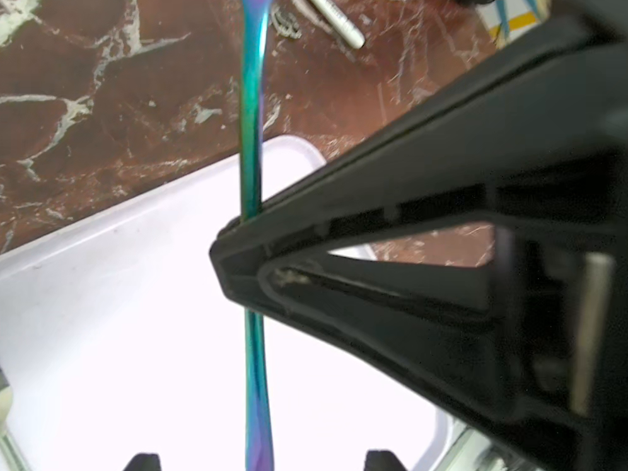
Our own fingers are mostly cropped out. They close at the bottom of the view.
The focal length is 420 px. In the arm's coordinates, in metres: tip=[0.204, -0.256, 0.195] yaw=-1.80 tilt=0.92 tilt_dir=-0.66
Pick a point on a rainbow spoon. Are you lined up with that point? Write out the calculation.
Rainbow spoon: at (252, 114)
Going straight down, the gripper lands at: (110, 419)
Offset right in the image ~ -0.013 m, after correcting for the viewing angle (in raw pixels, the point is right of the landing spot)
Offset up in the image ~ 0.071 m
Image right, in the arm's axes = (cos(yaw), sin(yaw)) = (cos(-1.80), sin(-1.80)) = (-0.227, -0.974)
Image up, in the arm's axes = (-sin(yaw), cos(yaw)) = (0.974, -0.227)
Move = offset right * image right + offset up * image up = -0.013 * (-0.227, -0.974) + 0.071 * (0.974, -0.227) = (0.072, -0.003) m
Target = tip + move = (0.204, -0.256) + (0.072, -0.003) = (0.276, -0.259) m
Distance to move = sqrt(0.072**2 + (-0.003)**2) = 0.072 m
Lined up (within 0.02 m)? 0.072 >= 0.02, so no
